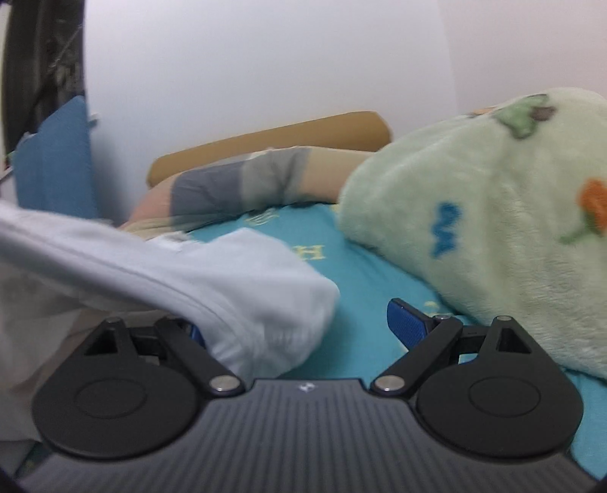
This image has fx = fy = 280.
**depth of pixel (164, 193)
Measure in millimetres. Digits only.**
569

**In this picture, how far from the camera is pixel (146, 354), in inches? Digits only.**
3.1

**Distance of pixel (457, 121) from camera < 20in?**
Yep

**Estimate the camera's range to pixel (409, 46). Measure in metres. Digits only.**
0.869

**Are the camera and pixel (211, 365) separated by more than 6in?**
Nope

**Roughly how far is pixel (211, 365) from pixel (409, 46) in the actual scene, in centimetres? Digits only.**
119.1

